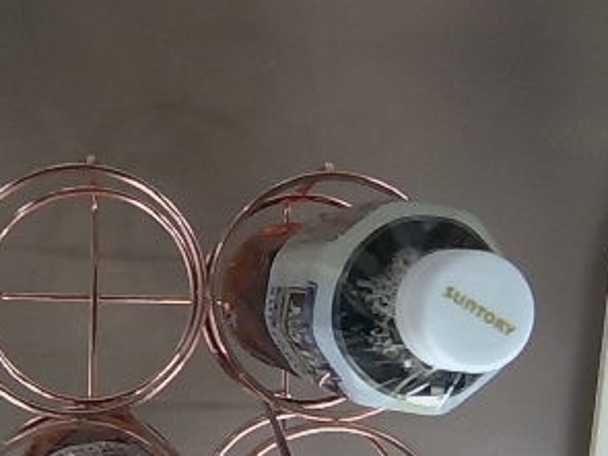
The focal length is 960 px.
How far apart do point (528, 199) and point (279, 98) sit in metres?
0.14

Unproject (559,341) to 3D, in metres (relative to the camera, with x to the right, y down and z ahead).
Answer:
(0.133, 0.060, 0.512)

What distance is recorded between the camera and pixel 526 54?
1.618 ft

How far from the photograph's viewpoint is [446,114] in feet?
1.60

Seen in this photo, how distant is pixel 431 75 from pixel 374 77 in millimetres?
29

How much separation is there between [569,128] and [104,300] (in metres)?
0.25

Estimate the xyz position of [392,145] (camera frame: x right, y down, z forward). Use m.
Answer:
(0.044, -0.041, 0.485)

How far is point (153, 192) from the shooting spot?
1.521 feet

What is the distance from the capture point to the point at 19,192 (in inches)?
17.84

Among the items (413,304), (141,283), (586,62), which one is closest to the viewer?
(413,304)

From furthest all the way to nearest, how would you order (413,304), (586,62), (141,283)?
1. (586,62)
2. (141,283)
3. (413,304)

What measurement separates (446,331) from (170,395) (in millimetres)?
270

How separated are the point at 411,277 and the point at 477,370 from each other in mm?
28

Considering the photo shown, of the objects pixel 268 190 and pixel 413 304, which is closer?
pixel 413 304

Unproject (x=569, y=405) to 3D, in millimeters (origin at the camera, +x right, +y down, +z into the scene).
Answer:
(140, 94, 517)

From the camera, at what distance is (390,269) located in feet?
0.82

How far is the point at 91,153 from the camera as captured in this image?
458mm

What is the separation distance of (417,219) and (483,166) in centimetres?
24.0

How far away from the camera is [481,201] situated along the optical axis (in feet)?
1.63

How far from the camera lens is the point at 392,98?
0.48 meters

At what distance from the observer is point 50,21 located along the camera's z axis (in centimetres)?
44.8

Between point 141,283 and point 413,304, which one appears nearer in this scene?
point 413,304
